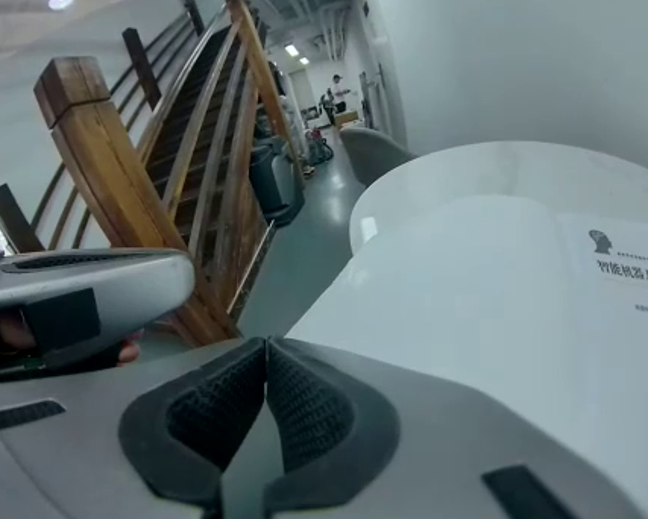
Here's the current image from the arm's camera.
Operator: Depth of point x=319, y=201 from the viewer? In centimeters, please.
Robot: Approximately 251.6 centimeters.
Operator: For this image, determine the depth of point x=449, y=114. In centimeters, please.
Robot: Approximately 121.2 centimeters.
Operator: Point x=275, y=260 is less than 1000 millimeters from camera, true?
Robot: Nope.
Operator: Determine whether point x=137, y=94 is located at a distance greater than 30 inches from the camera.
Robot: Yep.
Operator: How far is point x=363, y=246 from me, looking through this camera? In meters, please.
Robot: Approximately 0.273 meters.
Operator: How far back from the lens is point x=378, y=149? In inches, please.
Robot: Approximately 31.9 inches.
